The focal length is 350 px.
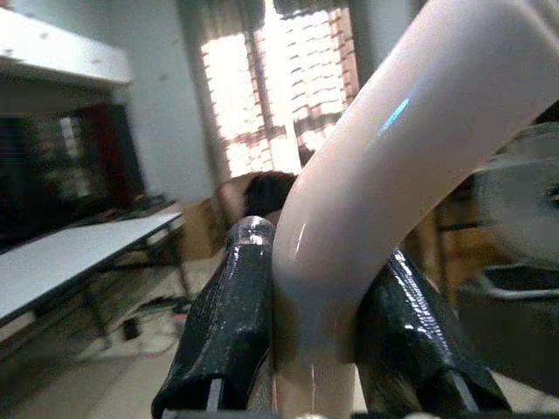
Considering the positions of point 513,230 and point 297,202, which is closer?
point 297,202

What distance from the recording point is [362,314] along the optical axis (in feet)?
0.225

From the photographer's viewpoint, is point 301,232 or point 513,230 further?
point 513,230

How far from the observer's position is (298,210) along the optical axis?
0.212 feet

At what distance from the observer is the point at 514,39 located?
6.2 centimetres

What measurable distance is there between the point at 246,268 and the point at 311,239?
15 millimetres

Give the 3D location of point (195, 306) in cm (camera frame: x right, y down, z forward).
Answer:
(-1.5, 1.8, 6.4)

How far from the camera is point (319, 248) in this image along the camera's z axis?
62 millimetres

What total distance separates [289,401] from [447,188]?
5.9 centimetres

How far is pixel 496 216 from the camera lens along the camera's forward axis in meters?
0.979

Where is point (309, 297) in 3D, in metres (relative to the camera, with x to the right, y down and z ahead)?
(0.005, 0.017, 0.066)

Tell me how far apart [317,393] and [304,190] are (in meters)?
0.047

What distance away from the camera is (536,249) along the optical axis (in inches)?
37.68

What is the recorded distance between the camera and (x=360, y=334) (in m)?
0.070

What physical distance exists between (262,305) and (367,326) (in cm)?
2.1

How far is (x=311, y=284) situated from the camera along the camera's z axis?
65 millimetres

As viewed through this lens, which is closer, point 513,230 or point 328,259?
point 328,259

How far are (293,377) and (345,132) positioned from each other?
0.175 feet

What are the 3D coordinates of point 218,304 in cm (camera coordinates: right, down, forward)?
(-1.1, 1.7, 6.1)

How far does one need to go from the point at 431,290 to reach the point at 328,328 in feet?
0.068

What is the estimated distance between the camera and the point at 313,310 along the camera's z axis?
0.067 m
